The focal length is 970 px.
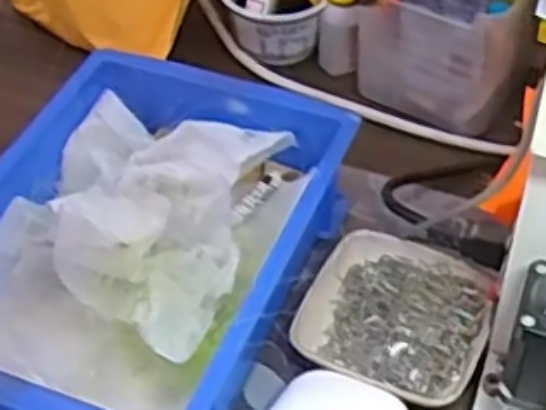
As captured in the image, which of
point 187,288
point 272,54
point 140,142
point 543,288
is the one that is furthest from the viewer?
point 272,54

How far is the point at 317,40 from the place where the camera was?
70.2 cm

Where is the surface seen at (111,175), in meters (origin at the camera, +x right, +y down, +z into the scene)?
(-0.096, -0.017, 0.579)

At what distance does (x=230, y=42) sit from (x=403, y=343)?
1.015ft

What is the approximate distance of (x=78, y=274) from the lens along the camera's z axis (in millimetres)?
514

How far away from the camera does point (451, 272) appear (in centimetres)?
54.6

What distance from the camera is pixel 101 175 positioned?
57.9cm

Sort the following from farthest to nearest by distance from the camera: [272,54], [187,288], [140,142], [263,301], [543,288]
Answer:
[272,54] > [140,142] > [187,288] > [263,301] > [543,288]

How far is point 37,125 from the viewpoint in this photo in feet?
1.88

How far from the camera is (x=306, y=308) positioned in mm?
538

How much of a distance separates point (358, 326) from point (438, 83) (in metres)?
0.18

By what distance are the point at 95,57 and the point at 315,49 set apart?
18.6 cm

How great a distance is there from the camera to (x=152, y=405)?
0.51 m

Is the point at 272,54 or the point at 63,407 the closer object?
the point at 63,407

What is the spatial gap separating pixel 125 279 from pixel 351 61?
0.27m

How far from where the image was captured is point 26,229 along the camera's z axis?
554 millimetres

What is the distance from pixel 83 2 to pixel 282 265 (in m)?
0.31

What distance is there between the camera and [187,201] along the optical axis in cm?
53.4

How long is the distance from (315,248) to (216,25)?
22.7 cm

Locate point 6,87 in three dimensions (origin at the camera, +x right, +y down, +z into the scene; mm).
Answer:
(-195, -86, 709)

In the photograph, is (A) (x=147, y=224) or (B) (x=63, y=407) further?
(A) (x=147, y=224)

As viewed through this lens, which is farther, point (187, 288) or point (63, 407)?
point (187, 288)

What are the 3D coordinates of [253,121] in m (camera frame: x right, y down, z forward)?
(-0.012, -0.051, 0.602)
